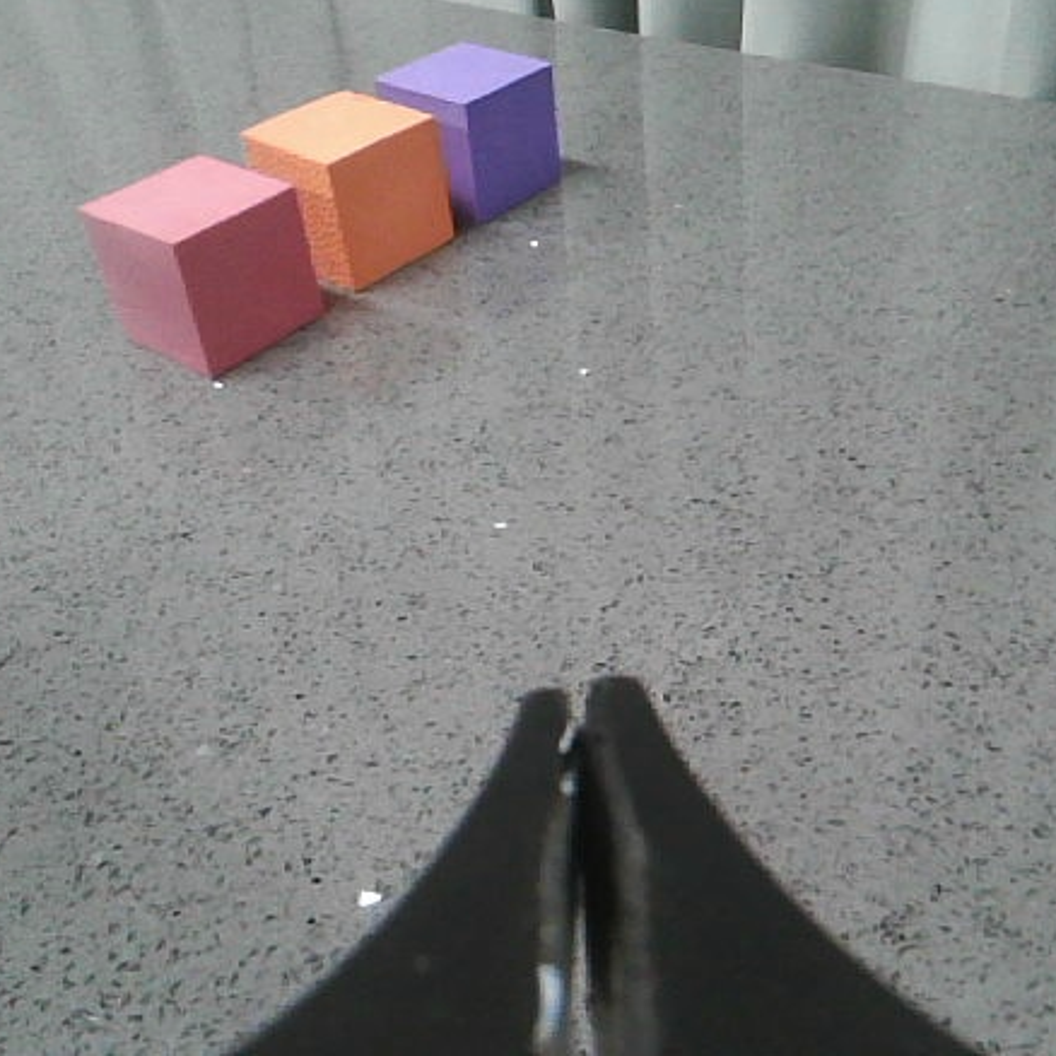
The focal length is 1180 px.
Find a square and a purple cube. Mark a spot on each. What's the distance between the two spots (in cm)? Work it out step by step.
Square: pixel (196, 242), depth ~ 44.0 cm
Purple cube: pixel (485, 97), depth ~ 53.5 cm
Difference in the image plane ~ 12.9 cm
Depth difference = 53.5 - 44.0 = 9.5 cm
Total distance = sqrt(difference in the image plane**2 + depth difference**2) = sqrt(12.9**2 + 9.5**2) = 16.0 cm
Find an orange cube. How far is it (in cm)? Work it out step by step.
Location: (358, 153)
Opposite edges: (319, 98), (408, 261)
Apparent size = sqrt((408 - 319)**2 + (261 - 98)**2) = 186 px
True size ~ 8.2 cm
Distance = focal length * true size / apparent size = 1180 * 8.2 / 186 = 52.0 cm
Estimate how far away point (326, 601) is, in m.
0.363
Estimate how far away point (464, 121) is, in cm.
53.2
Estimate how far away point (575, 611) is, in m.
0.354
